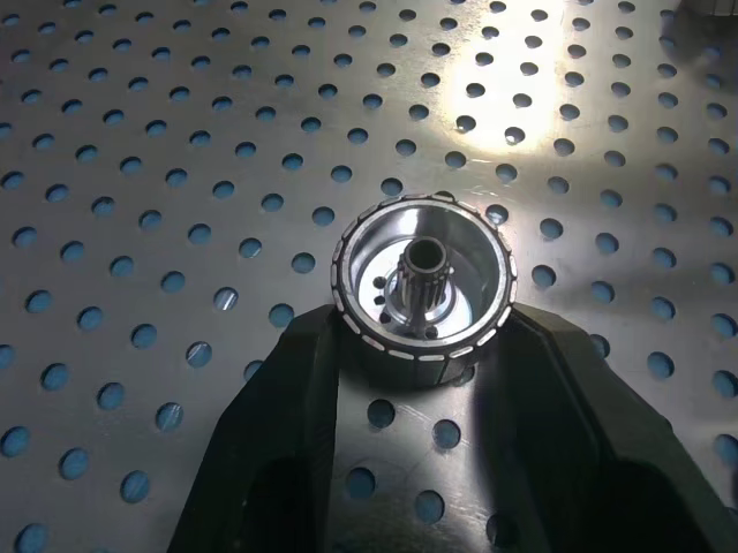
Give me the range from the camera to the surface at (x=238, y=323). 110mm
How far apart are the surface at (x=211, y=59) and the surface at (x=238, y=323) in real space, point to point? 99mm
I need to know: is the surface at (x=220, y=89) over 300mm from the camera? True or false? False
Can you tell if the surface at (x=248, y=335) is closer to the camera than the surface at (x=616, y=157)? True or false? True
